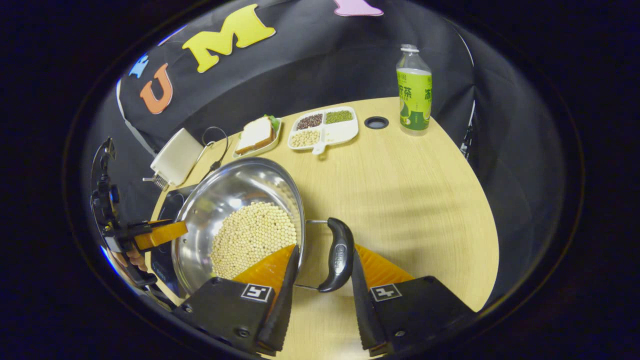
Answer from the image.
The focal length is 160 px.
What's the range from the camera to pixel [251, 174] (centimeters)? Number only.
24.4
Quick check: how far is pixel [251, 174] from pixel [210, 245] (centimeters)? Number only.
17.4
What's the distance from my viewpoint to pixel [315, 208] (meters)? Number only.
0.241
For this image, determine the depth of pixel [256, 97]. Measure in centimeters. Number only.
49.5
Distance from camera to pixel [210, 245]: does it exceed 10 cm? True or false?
True.
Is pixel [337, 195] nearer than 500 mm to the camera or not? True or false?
True.
